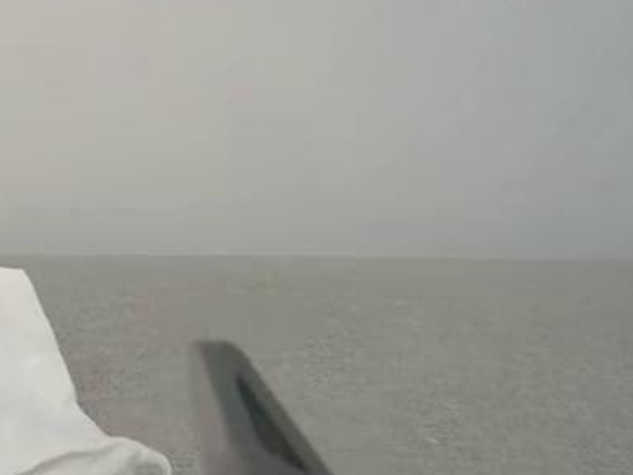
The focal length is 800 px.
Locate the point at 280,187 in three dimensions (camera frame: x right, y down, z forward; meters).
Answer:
(-0.026, -0.035, 0.597)

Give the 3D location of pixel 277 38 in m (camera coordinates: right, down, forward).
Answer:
(-0.026, -0.131, 0.548)

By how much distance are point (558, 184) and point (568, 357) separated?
288mm

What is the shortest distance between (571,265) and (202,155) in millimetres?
235

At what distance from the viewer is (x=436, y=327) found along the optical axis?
0.40m

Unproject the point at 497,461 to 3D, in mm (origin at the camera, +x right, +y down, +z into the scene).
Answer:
(61, 80, 321)

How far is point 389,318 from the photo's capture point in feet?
1.32

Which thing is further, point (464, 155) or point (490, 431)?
point (464, 155)

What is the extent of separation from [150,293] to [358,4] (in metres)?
0.26

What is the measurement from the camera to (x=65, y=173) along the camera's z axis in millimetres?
550

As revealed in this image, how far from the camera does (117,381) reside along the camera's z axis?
1.095ft

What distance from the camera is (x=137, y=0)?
20.07 inches

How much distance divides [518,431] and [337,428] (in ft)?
0.21

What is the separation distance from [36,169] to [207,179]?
0.401 ft

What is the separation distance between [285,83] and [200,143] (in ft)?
0.23

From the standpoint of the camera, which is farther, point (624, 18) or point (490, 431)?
point (624, 18)

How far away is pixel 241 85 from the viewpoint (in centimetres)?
55.5

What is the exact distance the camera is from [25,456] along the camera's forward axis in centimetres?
23.8

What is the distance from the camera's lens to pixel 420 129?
606 millimetres

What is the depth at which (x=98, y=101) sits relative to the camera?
533 mm
